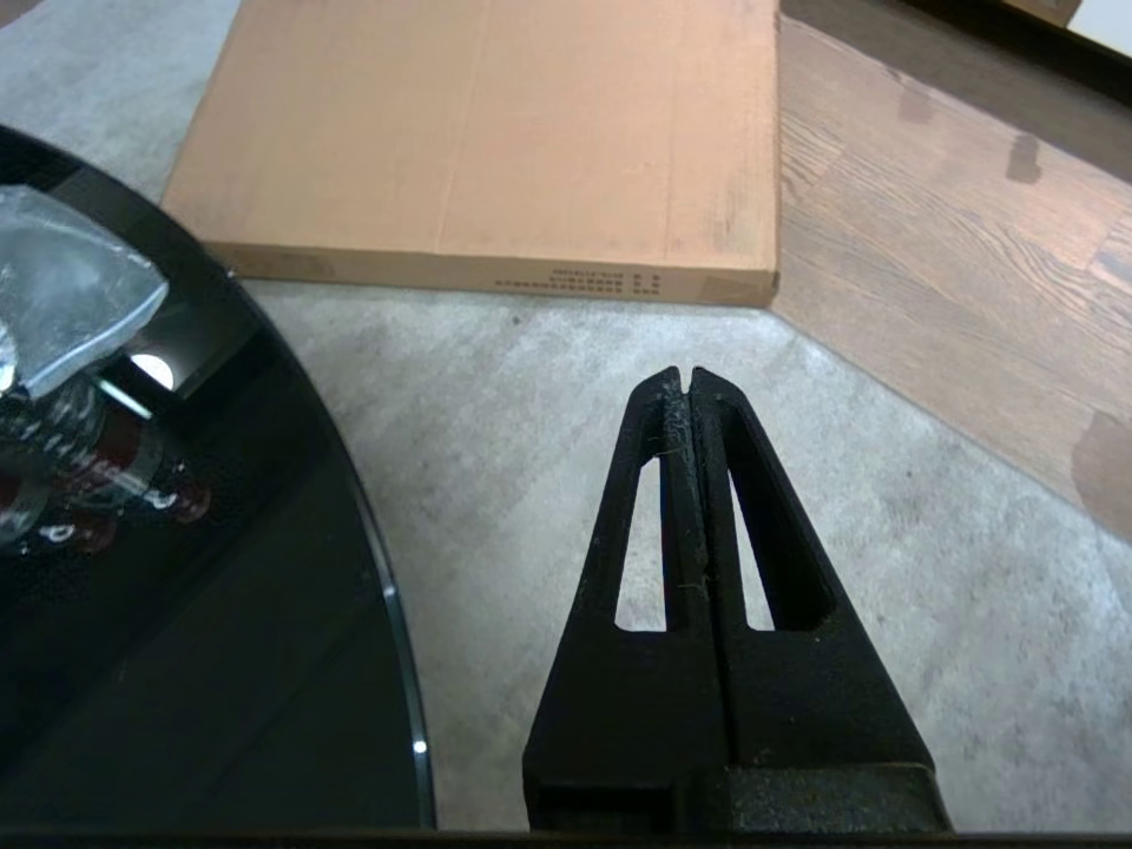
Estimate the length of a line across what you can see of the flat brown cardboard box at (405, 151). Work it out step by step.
Real size: about 70.1 cm
Endpoints: (180, 151), (779, 153)
Size in pixels = sqrt((779 - 180)^2 + (153 - 151)^2) = 599 px
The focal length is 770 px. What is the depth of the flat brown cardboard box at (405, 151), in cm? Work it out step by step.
Distance from the camera = focal length * real size / size in pixels = 770 * 70.1 / 599 = 90.1 cm
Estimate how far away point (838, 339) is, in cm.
87.7
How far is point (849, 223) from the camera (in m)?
0.945
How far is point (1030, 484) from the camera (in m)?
0.801
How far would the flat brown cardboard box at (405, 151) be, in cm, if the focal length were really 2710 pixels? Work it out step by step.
Distance from the camera = focal length * real size / size in pixels = 2710 * 70.1 / 599 = 317.1 cm
